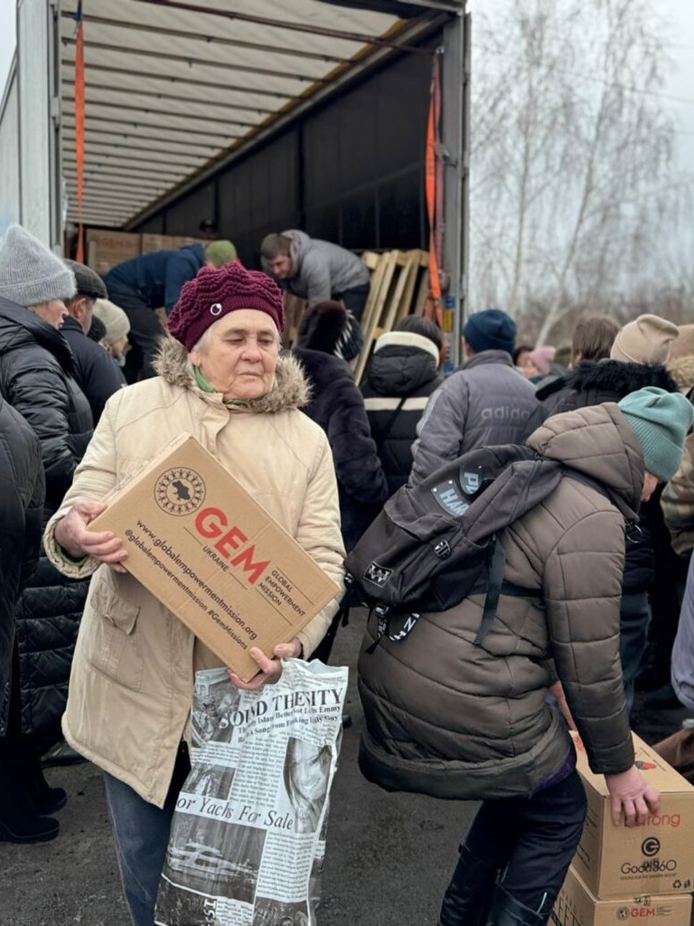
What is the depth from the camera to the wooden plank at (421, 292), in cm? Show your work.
Opposite edges: (428, 269), (418, 314)
Actual size parallel to the image plane ~ 37.5 cm
Apparent size = sqrt((428 - 418)**2 + (314 - 269)**2) = 46 px
Focal length ~ 930 px
Depth = focal length * actual size / apparent size = 930 * 37.5 / 46 = 758.2 cm
